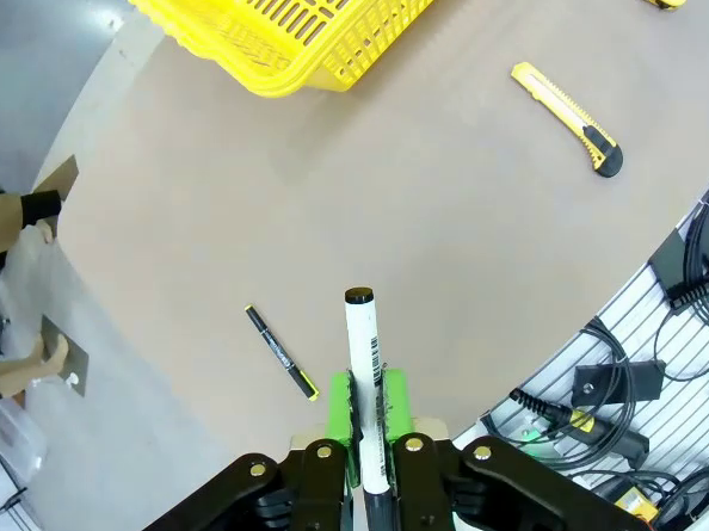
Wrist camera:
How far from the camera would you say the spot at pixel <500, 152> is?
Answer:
40.2 cm
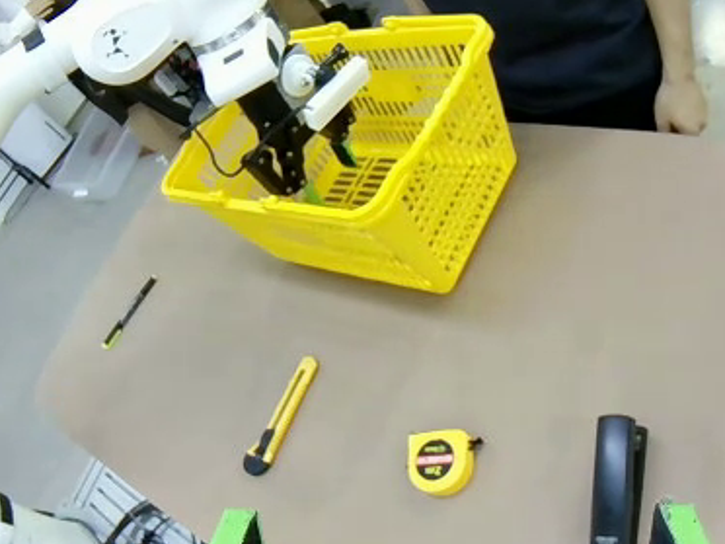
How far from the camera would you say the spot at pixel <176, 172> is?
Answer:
80.5 cm
